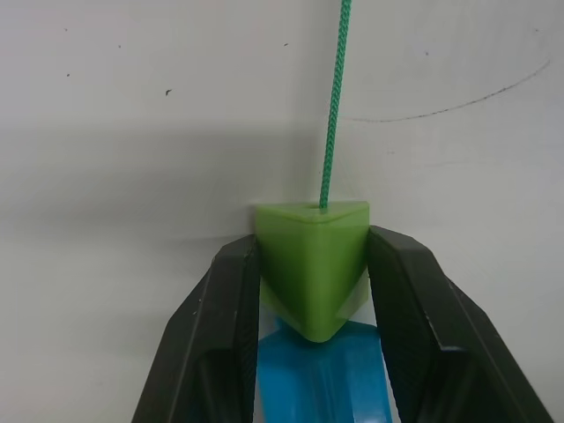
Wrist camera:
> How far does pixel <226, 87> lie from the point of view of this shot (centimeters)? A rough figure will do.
10 cm
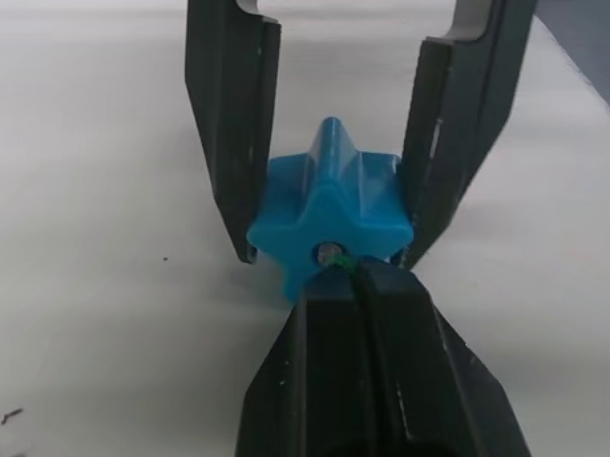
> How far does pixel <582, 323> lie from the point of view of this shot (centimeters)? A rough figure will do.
12 cm
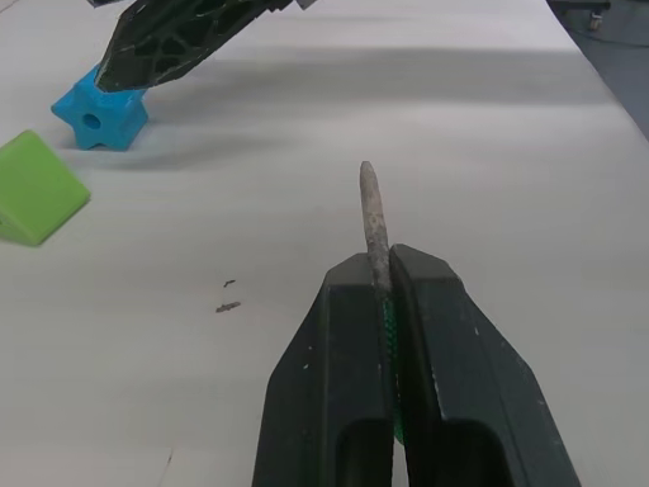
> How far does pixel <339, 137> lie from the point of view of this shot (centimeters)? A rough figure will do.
22 cm
